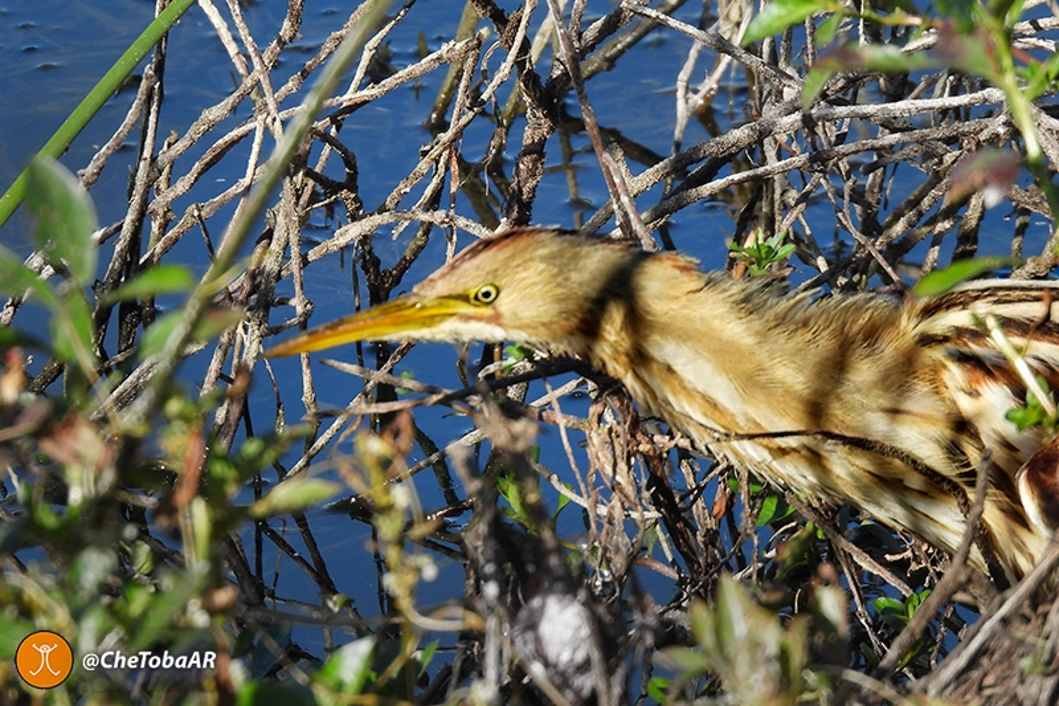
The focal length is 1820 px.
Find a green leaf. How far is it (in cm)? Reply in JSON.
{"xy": [62, 219], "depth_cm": 37.8}
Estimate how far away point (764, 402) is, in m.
0.525
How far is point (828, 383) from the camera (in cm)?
52.5
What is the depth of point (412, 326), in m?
0.520
